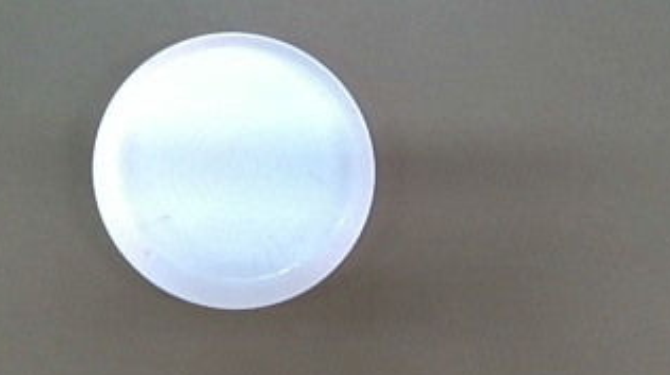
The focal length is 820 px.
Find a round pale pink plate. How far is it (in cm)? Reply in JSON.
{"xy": [230, 170], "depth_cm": 55.4}
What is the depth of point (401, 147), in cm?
55.3
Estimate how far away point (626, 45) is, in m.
0.54
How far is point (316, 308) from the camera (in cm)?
57.9
